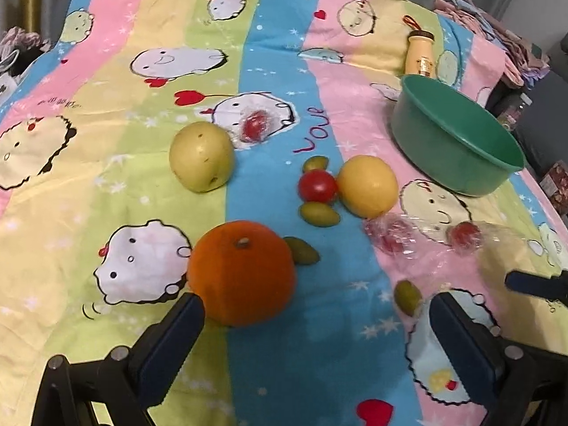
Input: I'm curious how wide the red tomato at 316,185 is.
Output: 3.3 centimeters
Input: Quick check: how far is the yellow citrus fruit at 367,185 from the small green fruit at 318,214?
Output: 4.7 centimeters
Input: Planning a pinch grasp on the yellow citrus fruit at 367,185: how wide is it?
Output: 5.1 centimeters
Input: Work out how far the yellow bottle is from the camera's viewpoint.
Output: 49.8 centimeters
